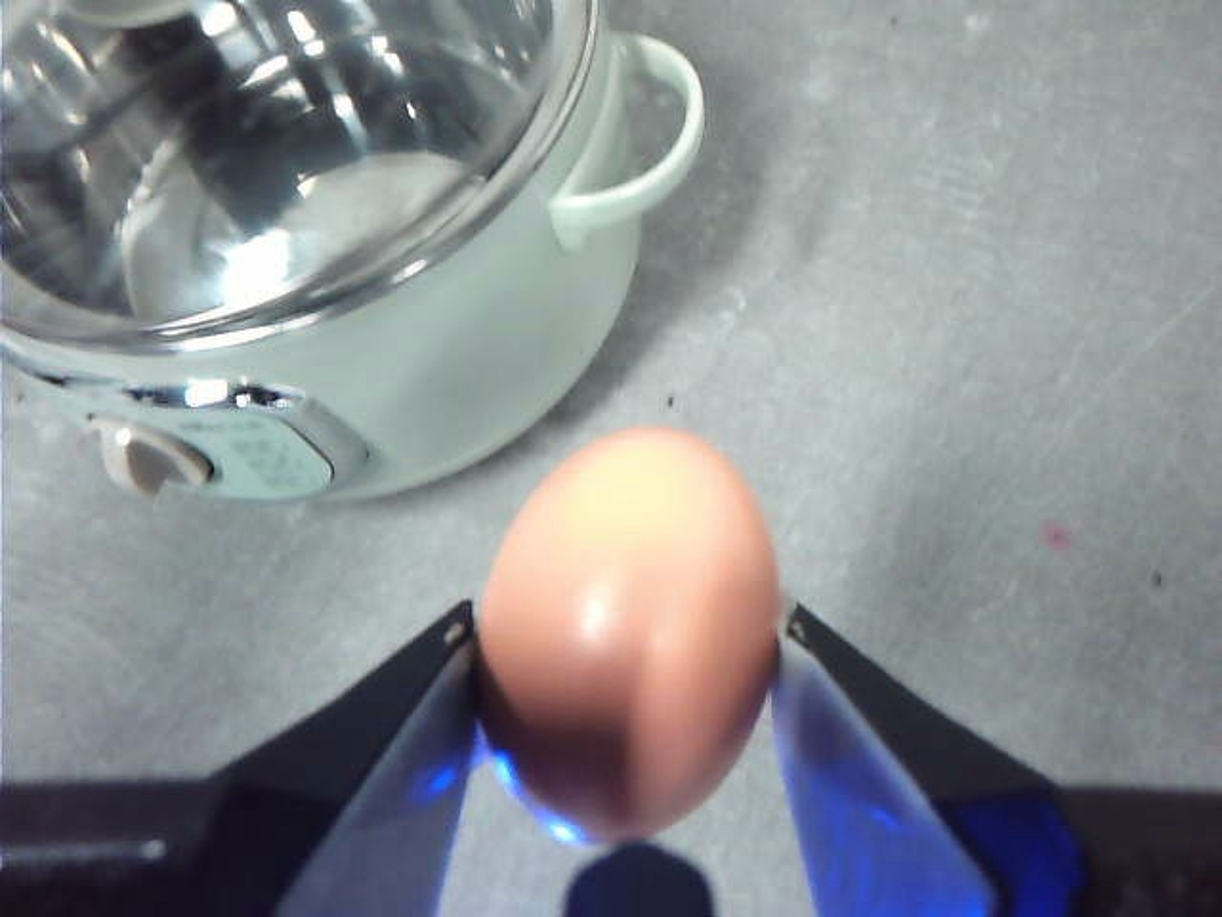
Which side edge of the image, left or right, would the lid reach if pushed sideways along the longest route out? Answer: right
If a text caption were centered exactly between the egg located at (631, 610) and the lid, on which side of the caption would the egg located at (631, 610) be: right or left? Answer: right
Compared with the egg located at (631, 610), does the lid have more room between it and the photo's top edge? Answer: no
Taking the top-left corner as the origin, which would have the maximum y pixel coordinate, the lid or the egg located at (631, 610)? Answer: the egg
